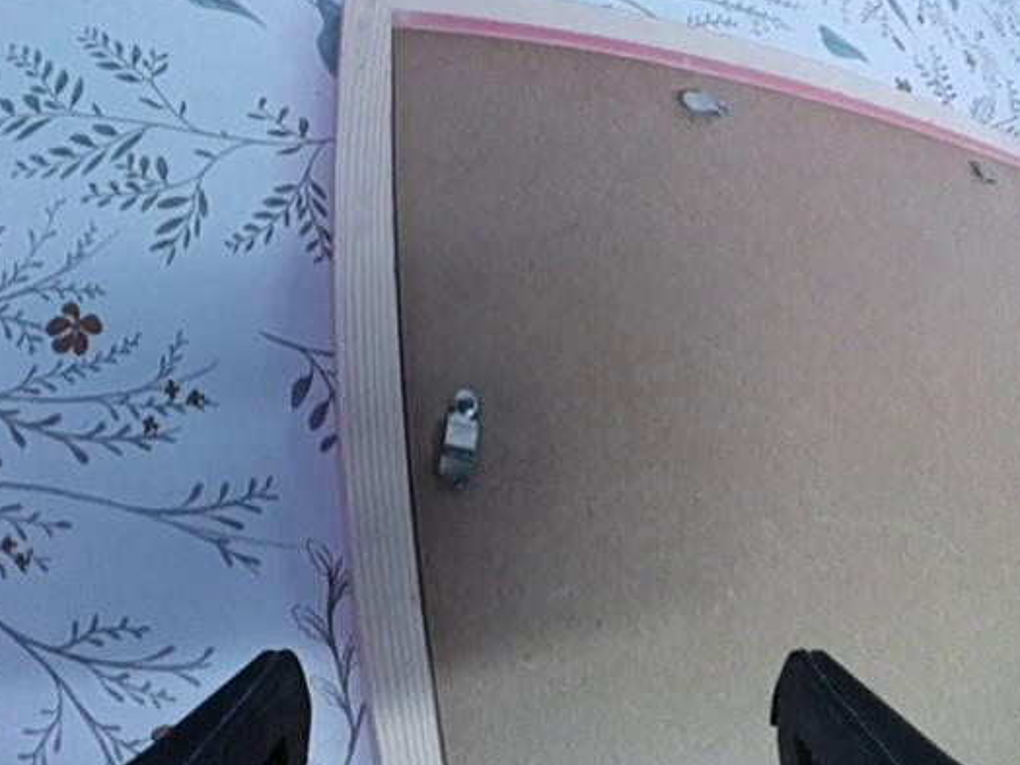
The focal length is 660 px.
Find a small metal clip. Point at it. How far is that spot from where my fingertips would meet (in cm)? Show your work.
Where the fingertips would meet: pixel (543, 692), depth ~ 9.4 cm
Small metal clip: pixel (458, 454), depth ~ 15.9 cm
Ahead = object depth - fingertip depth = 15.9 - 9.4 = 6.5 cm
Right of the fingertips ~ -2.0 cm
Down from the fingertips ~ -2.8 cm
Straight-line distance = sqrt(ahead**2 + right**2 + down**2) = sqrt(6.5**2 + (-2.0)**2 + (-2.8)**2) = 7.4 cm
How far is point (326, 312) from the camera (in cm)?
16.4
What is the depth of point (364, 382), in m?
0.16
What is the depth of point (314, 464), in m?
0.15
